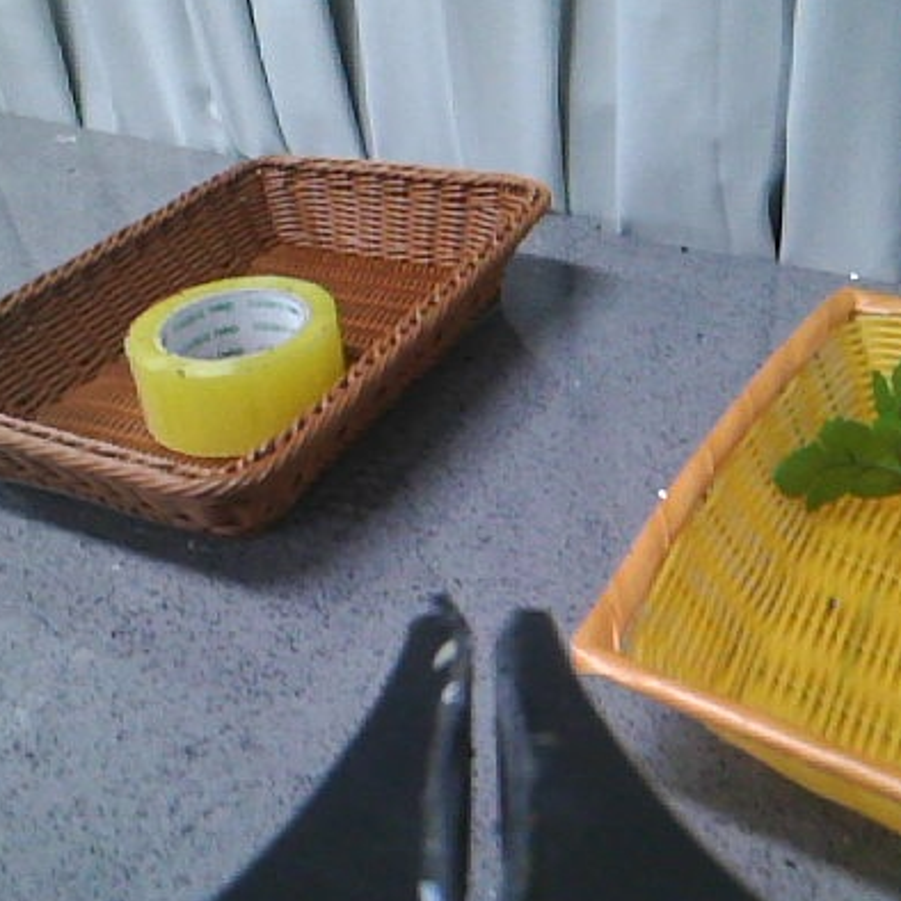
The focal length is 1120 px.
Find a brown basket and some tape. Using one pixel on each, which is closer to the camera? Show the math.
Brown basket: pixel (410, 245), depth ≈ 74.9 cm
Tape: pixel (209, 387), depth ≈ 55.0 cm
Comparison: 55.0 < 74.9
Answer: tape
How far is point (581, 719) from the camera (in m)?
0.09
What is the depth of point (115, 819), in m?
0.41
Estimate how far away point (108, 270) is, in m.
0.69
